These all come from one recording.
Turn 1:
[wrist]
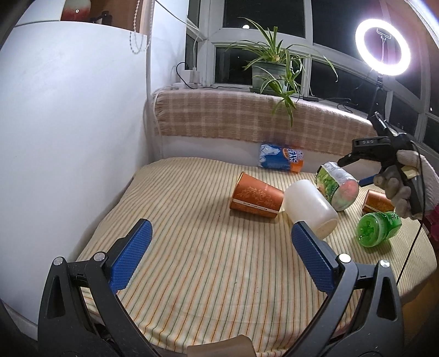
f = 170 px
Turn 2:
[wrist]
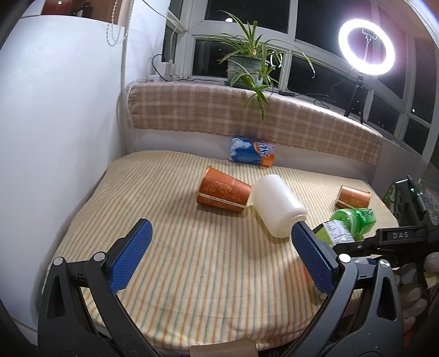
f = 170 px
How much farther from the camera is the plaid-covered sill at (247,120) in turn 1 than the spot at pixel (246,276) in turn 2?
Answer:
23.7 centimetres
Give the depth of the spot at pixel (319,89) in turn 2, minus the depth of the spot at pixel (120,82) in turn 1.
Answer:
73.1 centimetres
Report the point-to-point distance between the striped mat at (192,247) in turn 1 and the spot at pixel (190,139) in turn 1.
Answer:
Approx. 34.0 centimetres
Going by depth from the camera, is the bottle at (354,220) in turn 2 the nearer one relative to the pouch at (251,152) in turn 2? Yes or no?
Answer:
Yes
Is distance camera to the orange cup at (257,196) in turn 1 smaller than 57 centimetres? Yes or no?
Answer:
Yes
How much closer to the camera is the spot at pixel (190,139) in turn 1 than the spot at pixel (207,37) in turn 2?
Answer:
37.4 centimetres
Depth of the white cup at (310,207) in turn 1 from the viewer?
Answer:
Approx. 23.4 centimetres
